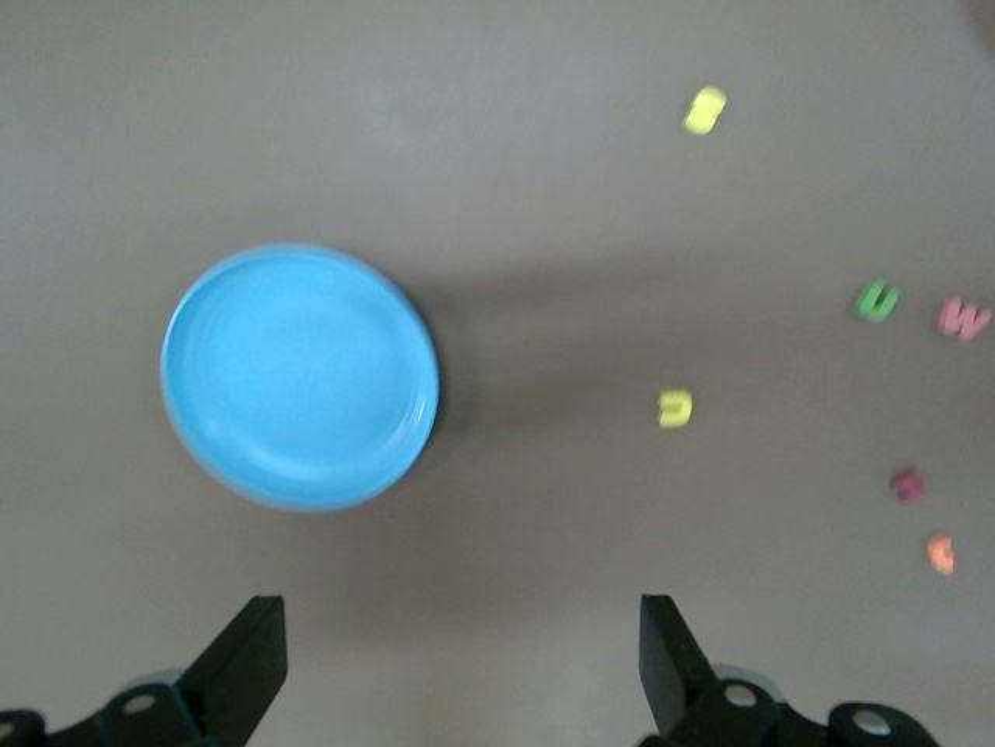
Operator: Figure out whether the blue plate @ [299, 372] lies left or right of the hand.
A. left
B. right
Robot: A. left
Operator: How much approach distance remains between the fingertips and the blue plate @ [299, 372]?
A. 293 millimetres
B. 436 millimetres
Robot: A. 293 millimetres
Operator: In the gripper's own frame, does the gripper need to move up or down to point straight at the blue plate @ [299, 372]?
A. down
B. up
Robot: B. up
